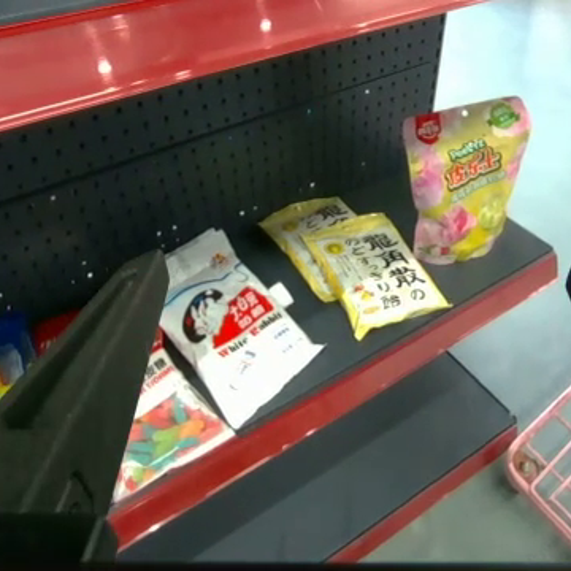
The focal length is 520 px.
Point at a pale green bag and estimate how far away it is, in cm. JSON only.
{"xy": [463, 156], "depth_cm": 64.2}
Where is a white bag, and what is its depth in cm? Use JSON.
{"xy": [235, 324], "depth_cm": 59.6}
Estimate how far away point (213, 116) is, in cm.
64.7
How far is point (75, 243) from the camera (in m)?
0.637
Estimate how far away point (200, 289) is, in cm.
61.9
